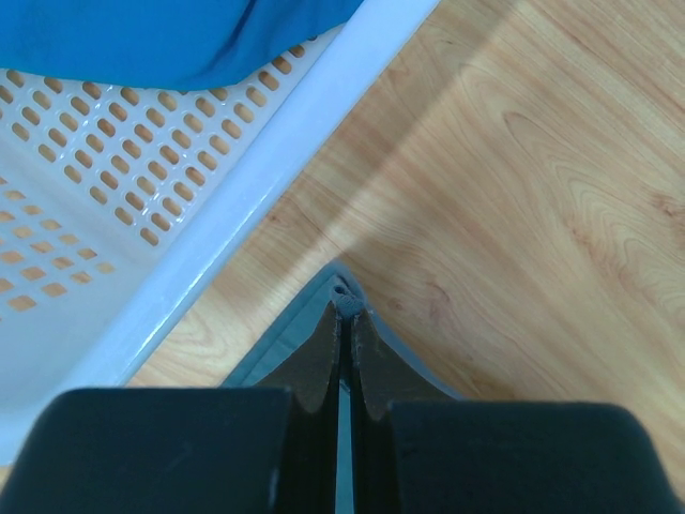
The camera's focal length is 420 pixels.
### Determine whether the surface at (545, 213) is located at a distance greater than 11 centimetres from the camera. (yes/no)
yes

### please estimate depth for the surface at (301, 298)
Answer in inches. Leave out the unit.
8.3

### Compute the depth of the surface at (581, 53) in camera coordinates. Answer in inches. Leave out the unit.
7.7

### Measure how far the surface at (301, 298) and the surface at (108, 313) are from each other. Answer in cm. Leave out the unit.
8.5

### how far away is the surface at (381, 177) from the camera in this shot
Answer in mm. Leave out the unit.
205

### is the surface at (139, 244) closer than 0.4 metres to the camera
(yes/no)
yes

